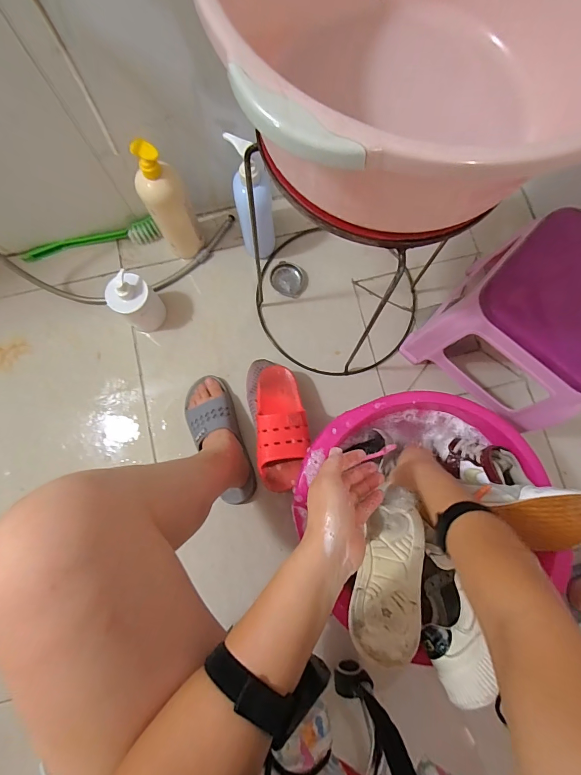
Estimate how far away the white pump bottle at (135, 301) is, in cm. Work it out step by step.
Edges: (110, 281), (164, 323)
Real size across the line of sight ≈ 14.0 cm
Size in the image = sqrt((164 - 110)^2 + (323 - 281)^2) = 68 px
Focal length ≈ 360 px
Distance = focal length * real size / size in the image = 360 * 14.0 / 68 = 74.1 cm
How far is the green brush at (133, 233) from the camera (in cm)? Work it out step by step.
Edges: (26, 262), (156, 225)
Real size across the line of sight ≈ 30.7 cm
Size in the image = sqrt((156 - 26)^2 + (262 - 225)^2) = 135 px
Distance = focal length * real size / size in the image = 360 * 30.7 / 135 = 81.9 cm
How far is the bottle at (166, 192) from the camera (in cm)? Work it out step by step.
Edges: (132, 141), (198, 253)
Real size across the line of sight ≈ 25.6 cm
Size in the image = sqrt((198 - 132)^2 + (253 - 141)^2) = 130 px
Distance = focal length * real size / size in the image = 360 * 25.6 / 130 = 70.9 cm
